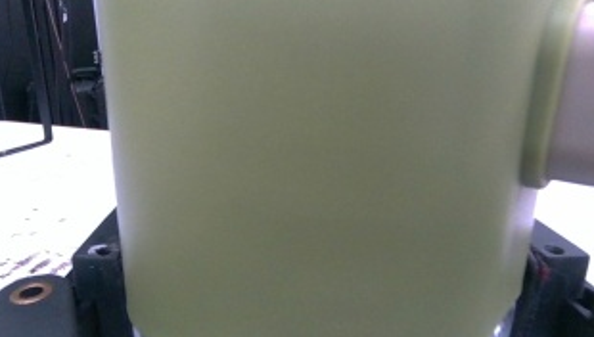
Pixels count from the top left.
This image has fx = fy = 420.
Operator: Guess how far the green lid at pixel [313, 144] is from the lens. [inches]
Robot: 2 in
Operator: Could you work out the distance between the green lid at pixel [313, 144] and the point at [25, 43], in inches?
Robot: 89 in
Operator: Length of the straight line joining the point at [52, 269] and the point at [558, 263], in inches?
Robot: 9 in
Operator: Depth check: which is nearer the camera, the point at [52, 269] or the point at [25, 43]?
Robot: The point at [52, 269]
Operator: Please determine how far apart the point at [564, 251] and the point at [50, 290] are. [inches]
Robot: 4 in
